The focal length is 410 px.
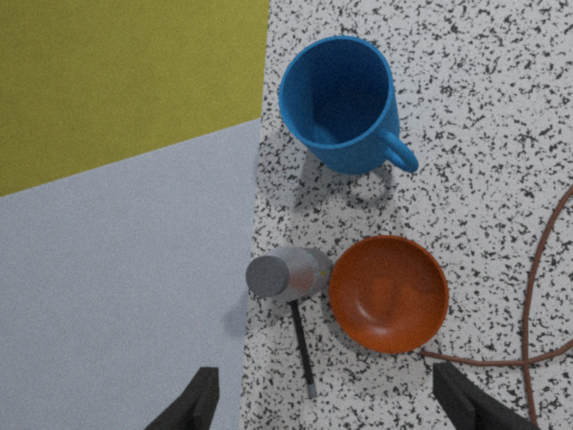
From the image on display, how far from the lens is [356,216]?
41.1cm

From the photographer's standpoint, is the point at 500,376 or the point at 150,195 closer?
the point at 500,376

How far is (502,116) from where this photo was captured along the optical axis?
14.84 inches

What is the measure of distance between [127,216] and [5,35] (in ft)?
5.750

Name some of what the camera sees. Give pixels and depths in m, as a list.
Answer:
- bottle (289, 273): 0.300 m
- bowl (388, 294): 0.390 m
- pencil (303, 349): 0.407 m
- mug (344, 106): 0.421 m

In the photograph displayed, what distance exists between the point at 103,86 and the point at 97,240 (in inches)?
48.32

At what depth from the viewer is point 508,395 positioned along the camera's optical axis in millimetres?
355

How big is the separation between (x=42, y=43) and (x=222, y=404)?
1.768 metres

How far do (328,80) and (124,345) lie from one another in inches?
14.99

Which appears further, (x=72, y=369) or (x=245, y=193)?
(x=72, y=369)

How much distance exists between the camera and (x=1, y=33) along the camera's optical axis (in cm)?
172.9

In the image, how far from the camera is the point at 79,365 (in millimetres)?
502

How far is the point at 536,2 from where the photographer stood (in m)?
0.377

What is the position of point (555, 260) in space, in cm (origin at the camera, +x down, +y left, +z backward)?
(4.0, -23.5, -35.3)

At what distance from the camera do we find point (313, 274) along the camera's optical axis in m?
0.336

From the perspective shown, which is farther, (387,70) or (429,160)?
(429,160)

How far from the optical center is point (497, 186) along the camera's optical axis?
0.373 meters

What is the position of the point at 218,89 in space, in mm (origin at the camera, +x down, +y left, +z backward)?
(-424, 230, -1370)
